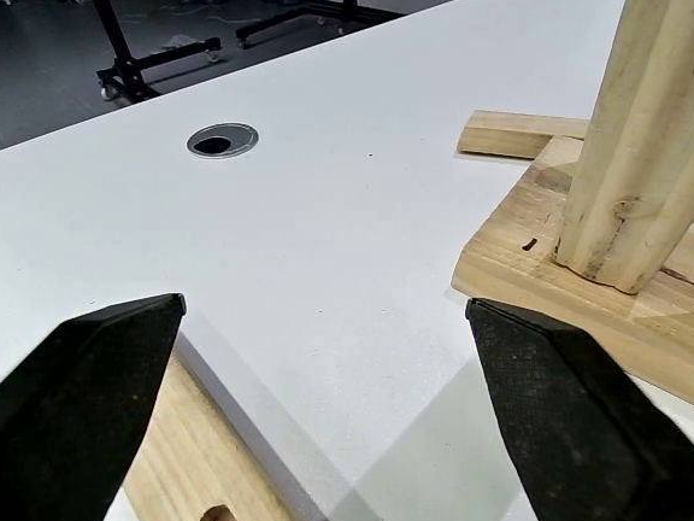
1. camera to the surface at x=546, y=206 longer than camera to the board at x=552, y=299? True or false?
True
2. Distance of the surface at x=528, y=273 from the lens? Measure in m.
Approximately 0.17 metres
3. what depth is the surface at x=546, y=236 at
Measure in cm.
Approximately 19 centimetres
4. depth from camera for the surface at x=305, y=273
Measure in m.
Approximately 0.21 metres
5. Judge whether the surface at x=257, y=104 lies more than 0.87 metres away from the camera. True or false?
False
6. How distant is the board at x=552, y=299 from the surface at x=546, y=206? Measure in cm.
Approximately 6 centimetres
